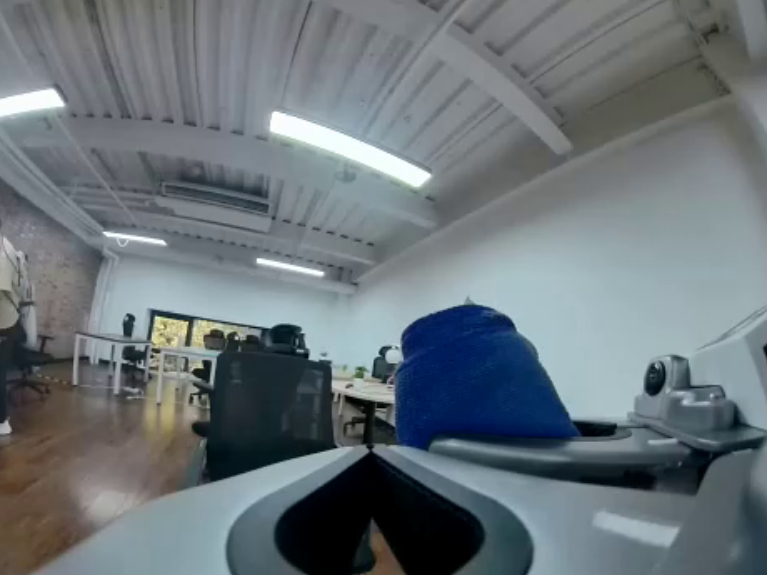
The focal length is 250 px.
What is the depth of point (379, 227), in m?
3.82
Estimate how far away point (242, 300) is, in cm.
503.2
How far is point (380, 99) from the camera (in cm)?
161.8
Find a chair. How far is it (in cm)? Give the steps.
Pixel: (269, 405)
Endpoints: (210, 413), (331, 379)
Span in the image = sqrt((331 - 210)**2 + (413 - 379)**2) = 126 px
Actual span ~ 50.2 cm
Distance = focal length * actual span / span in the image = 250 * 50.2 / 126 = 99.6 cm
